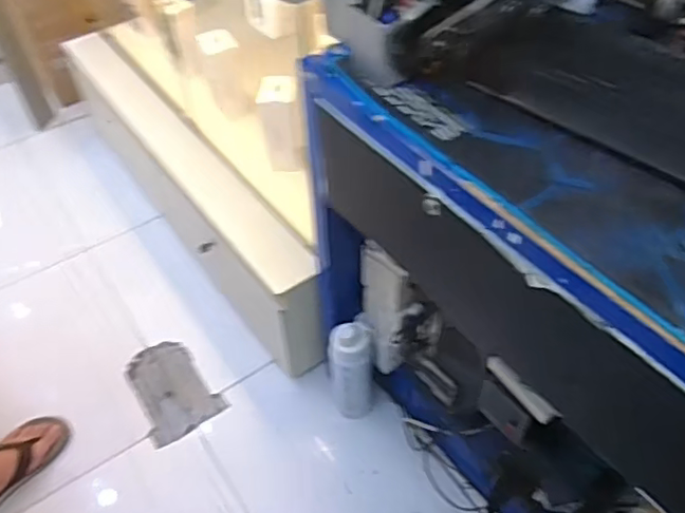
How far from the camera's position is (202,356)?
1.530 metres

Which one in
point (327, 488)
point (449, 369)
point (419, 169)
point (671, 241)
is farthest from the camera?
point (327, 488)

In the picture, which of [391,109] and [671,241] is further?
[391,109]

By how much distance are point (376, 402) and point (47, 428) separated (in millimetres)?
702

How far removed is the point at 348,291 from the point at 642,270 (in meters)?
0.673

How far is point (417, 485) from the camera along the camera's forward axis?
4.006 ft

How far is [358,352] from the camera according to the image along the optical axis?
122.4 cm

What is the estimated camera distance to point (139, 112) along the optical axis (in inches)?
63.12

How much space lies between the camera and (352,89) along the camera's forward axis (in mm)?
763

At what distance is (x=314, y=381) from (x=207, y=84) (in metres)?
0.766

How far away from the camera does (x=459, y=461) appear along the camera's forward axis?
1.209m

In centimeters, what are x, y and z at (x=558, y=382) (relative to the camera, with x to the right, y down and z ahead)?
(24.4, 14.3, 70.8)

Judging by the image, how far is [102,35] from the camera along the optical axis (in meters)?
1.868

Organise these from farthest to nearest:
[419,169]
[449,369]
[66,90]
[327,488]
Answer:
[66,90]
[327,488]
[449,369]
[419,169]

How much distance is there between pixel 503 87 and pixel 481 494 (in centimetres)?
78.8

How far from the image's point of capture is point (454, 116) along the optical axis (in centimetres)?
72.5

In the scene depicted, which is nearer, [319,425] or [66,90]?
[319,425]

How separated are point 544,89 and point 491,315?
0.279m

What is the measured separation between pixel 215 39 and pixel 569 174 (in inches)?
43.17

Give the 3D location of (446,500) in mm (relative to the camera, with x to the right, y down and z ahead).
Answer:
(199, 468, 1198)

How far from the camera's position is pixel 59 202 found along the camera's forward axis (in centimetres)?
183.8

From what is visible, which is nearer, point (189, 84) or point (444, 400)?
point (444, 400)

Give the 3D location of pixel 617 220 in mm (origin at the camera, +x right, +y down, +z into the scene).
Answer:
(263, -35, 598)
